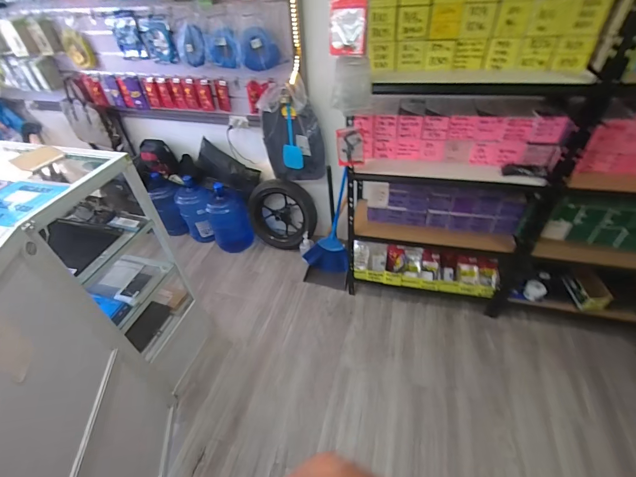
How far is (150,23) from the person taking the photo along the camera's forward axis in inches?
60.76

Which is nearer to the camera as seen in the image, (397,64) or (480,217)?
(397,64)

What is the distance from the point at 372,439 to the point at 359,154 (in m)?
1.153

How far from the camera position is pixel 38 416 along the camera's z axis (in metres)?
0.756

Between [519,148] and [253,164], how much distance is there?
53.95 inches

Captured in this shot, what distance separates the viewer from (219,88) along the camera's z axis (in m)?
1.682

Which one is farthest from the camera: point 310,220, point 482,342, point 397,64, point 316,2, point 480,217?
point 310,220

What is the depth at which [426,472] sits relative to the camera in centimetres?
121.7

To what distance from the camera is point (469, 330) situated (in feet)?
5.631

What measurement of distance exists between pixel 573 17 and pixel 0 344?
1.643 m

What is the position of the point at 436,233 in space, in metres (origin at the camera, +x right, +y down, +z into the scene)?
(0.605, -0.023, 1.621)

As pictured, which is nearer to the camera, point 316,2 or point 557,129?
point 557,129

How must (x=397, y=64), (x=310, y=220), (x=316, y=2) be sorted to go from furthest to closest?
(x=310, y=220), (x=316, y=2), (x=397, y=64)

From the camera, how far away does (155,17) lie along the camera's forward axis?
4.885 ft

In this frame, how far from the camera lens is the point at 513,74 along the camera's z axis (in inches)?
40.77

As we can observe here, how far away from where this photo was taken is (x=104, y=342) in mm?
1015

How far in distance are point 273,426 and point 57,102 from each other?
2272mm

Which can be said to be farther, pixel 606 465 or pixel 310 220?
pixel 310 220

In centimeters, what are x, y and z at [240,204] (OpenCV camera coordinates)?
(-50.9, -22.3, 208.3)

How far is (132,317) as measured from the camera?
1202mm

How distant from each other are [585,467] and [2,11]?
3397 mm

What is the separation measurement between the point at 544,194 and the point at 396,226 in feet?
2.189

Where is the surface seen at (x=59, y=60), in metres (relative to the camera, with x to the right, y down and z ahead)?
(-1.456, -1.003, 1.791)
